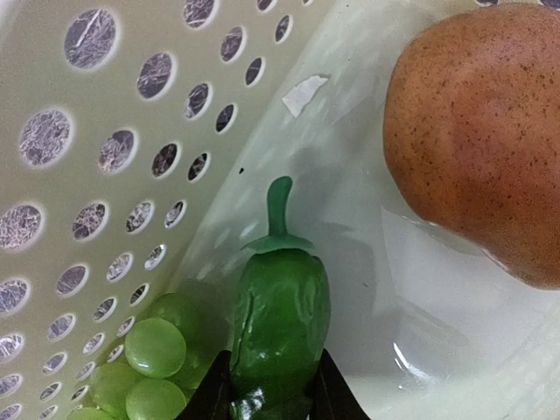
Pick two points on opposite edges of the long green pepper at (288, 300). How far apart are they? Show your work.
Actual size ≈ 2.4 cm
Edge pixels: (238, 296), (330, 304)
Size in pixels = sqrt((330 - 238)^2 + (304 - 296)^2) = 92 px
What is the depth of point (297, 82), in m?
0.091
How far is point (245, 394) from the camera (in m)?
0.067
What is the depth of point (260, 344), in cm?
6.8
